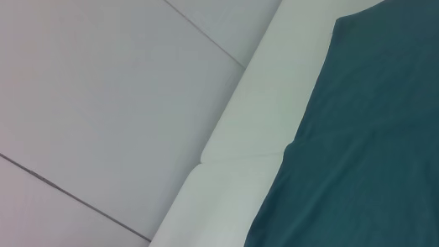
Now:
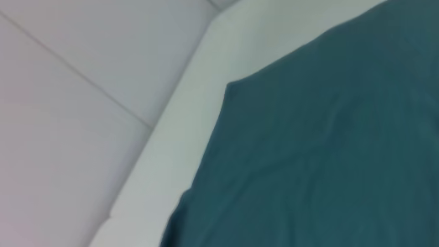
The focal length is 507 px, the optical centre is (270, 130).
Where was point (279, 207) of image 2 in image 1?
[421, 179]
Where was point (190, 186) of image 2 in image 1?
[293, 140]
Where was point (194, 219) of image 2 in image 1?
[301, 179]
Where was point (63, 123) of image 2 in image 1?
[153, 59]
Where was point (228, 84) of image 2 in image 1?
[338, 19]
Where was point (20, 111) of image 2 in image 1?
[109, 45]
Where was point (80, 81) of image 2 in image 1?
[170, 13]
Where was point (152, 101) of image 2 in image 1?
[245, 37]
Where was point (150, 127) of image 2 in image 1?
[242, 66]
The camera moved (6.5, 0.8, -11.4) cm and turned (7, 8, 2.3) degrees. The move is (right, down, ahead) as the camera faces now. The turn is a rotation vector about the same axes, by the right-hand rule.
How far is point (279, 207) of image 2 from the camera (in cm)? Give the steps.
In image 1: (421, 179)
Lens distortion: small
With the camera's turn undone = (421, 179) rotated by (-7, -8, -2.3) degrees = (352, 235)
Disparity in x = 352 - 279 = 73 px
Pixels from centre = 352 - 270 = 82 px
Depth = (focal length · move right - pixels from centre · move ahead) / disparity = (507 · 6.5 - 82 · (-11.4)) / 73 = (3295.5 - (-934.8)) / 73 = 4230.3 / 73 = 57.9 cm
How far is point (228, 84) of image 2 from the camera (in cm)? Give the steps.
In image 1: (338, 19)
Lens distortion: small
With the camera's turn undone = (338, 19) rotated by (-7, -8, -2.3) degrees = (263, 82)
Disparity in x = 263 - 228 = 35 px
Pixels from centre = 263 - 270 = -7 px
Depth = (focal length · move right - pixels from centre · move ahead) / disparity = (507 · 6.5 - (-7) · (-11.4)) / 35 = (3295.5 - 79.8) / 35 = 3215.7 / 35 = 91.9 cm
